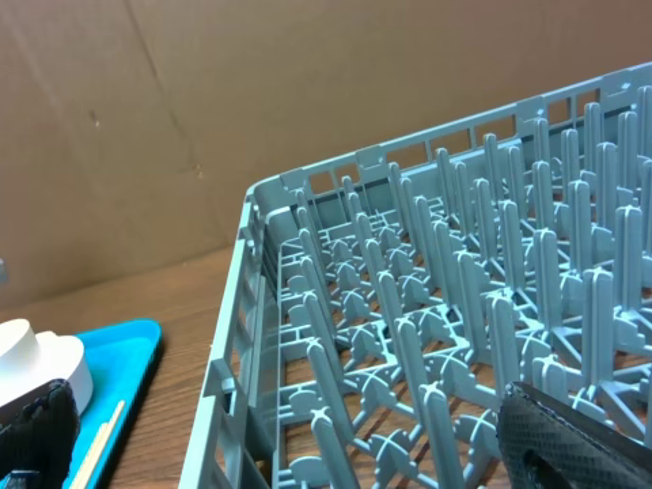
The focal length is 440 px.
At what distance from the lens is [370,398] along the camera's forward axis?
0.301 m

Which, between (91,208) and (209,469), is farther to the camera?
(91,208)

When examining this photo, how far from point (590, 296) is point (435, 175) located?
303 mm

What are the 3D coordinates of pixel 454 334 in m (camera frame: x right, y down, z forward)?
(0.097, 0.069, 0.347)

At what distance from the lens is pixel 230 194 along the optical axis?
60.1cm

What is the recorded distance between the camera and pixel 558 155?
0.523 metres

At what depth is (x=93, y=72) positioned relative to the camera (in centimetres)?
51.8

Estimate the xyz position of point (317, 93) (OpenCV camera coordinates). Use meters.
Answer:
(-0.012, -0.189, 0.549)

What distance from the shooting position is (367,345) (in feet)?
1.127

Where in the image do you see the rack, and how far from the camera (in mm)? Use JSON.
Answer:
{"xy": [467, 338], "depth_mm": 323}

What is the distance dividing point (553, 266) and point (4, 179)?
2.178ft

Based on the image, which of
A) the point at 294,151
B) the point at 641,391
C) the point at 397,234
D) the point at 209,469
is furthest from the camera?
the point at 294,151

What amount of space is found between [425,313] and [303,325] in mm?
107

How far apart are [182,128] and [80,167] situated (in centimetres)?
15.6

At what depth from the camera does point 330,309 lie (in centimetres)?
41.9

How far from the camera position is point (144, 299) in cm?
56.4

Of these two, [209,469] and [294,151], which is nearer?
[209,469]

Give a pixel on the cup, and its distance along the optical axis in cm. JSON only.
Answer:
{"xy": [10, 360], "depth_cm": 34.5}

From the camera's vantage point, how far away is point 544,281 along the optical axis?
1.042 ft
